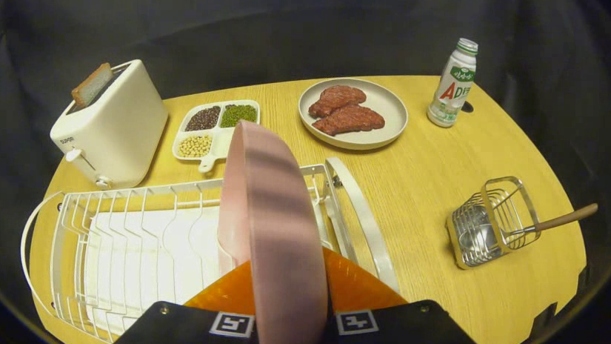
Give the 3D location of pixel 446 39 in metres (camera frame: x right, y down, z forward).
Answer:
(0.424, -0.434, 0.521)

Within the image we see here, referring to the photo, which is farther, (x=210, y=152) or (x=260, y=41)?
(x=260, y=41)

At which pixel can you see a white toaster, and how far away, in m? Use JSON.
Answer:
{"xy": [113, 124], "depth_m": 0.266}

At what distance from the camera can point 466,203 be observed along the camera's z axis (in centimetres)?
25.5

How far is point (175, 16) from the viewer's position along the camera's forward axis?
391 mm

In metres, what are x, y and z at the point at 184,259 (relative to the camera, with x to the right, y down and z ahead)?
(-0.151, 0.131, 0.264)

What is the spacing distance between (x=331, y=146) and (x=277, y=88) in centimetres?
24.4

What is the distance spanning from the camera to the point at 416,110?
0.469 m

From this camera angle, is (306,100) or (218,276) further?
(306,100)

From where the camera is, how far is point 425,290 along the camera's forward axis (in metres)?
0.228

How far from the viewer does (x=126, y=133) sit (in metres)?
0.300

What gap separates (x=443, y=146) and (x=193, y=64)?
0.609m

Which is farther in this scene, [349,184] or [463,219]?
[463,219]

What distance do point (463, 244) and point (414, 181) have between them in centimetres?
13.6

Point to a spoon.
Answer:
(528,229)

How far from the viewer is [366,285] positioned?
0.307 ft

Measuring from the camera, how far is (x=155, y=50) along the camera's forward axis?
448mm

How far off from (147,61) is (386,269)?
687 mm

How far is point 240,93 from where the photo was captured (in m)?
0.528

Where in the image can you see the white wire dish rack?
(128, 250)

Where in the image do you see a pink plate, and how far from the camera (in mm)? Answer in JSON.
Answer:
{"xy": [272, 235], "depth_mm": 81}

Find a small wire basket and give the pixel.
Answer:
[495, 224]

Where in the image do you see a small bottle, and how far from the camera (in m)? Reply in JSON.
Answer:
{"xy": [454, 83], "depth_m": 0.339}
